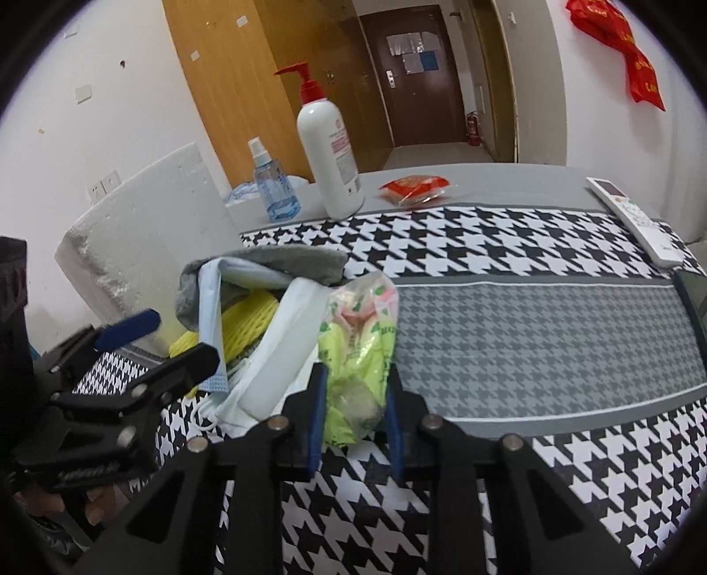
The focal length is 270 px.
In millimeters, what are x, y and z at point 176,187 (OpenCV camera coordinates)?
(-176, -113, 210)

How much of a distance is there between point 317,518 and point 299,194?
0.45 m

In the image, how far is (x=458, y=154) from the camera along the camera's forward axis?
2617 mm

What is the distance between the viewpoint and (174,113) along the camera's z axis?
96.2cm

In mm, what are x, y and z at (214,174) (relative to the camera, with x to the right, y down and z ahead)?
(-838, -767, 1350)

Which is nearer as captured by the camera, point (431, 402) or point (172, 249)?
point (431, 402)

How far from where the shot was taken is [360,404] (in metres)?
0.11

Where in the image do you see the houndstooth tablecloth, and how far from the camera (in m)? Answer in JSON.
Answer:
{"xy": [508, 248], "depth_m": 0.207}

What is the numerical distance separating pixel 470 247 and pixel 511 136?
8.552ft

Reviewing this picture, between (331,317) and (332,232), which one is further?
(332,232)

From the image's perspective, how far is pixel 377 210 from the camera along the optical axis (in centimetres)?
31.3

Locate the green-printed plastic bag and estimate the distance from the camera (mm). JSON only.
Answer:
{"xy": [358, 354], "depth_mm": 118}

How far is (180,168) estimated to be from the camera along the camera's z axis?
209mm

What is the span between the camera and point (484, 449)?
0.07 metres

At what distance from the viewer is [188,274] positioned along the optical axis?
180 millimetres

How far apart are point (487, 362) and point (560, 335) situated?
5.8 cm

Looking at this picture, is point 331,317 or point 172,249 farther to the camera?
point 172,249

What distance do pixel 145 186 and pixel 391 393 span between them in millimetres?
259

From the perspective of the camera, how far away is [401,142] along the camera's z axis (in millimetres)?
3235
